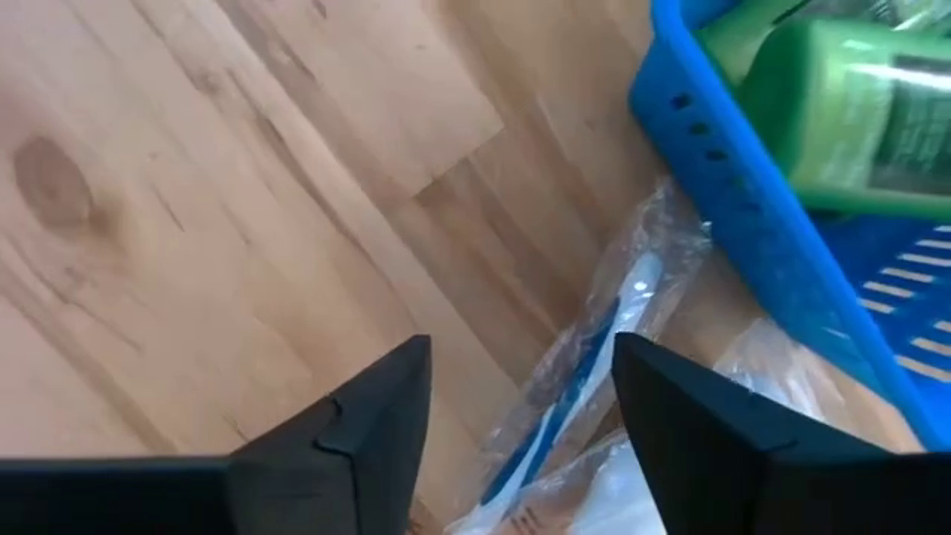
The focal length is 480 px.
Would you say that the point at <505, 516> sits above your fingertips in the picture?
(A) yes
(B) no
B
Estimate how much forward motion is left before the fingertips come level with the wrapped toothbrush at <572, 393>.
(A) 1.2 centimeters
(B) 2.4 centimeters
B
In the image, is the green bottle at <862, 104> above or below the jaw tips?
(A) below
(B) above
B
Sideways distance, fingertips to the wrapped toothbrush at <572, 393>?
right 1.5 centimeters
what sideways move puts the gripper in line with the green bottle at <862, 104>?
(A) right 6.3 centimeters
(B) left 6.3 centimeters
A
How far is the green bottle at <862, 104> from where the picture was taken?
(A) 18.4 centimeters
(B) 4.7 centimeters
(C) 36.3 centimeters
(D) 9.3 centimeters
D
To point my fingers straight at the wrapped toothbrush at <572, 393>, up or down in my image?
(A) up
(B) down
B
